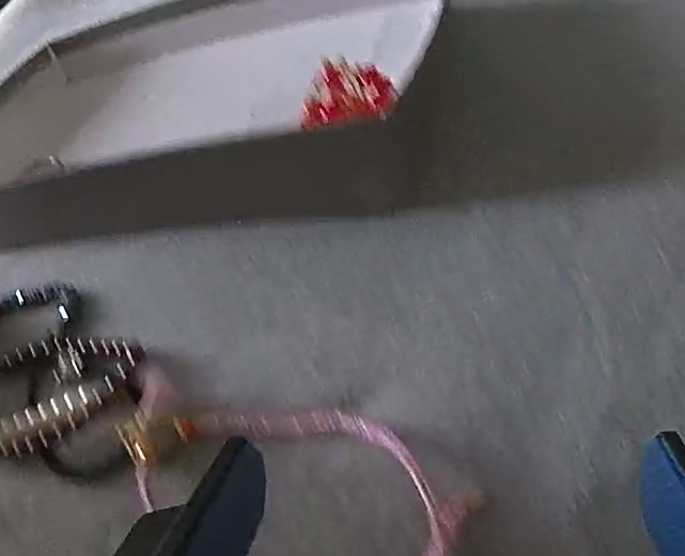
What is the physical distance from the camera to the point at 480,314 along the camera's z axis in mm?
179

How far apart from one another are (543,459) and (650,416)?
0.028m

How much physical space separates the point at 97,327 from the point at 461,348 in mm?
131

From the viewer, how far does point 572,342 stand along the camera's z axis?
0.532 ft

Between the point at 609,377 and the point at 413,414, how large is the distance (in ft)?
0.164

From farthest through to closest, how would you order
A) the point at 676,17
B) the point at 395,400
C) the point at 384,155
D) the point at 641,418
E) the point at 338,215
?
the point at 676,17, the point at 338,215, the point at 384,155, the point at 395,400, the point at 641,418

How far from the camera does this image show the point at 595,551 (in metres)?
0.121

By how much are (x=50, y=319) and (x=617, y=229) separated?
20.5 centimetres

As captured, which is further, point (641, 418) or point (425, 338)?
point (425, 338)

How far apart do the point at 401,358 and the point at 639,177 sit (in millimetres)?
101

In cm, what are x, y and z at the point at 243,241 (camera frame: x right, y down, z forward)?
(-3.6, -1.3, 23.5)

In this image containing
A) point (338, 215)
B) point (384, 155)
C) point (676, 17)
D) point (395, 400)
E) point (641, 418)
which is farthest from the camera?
point (676, 17)

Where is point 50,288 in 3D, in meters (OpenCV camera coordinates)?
(-0.117, 0.004, 0.246)

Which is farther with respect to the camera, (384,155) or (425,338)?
(384,155)

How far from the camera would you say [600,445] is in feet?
0.454

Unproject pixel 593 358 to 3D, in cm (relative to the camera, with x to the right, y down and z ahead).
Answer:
(6.3, 2.0, 15.6)

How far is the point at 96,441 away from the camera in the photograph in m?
0.185

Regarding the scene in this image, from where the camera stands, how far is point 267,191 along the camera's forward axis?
0.742ft

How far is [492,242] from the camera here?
0.198 metres

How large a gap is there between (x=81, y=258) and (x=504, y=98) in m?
0.188

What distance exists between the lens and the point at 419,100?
230mm

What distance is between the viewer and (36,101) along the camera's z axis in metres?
0.413
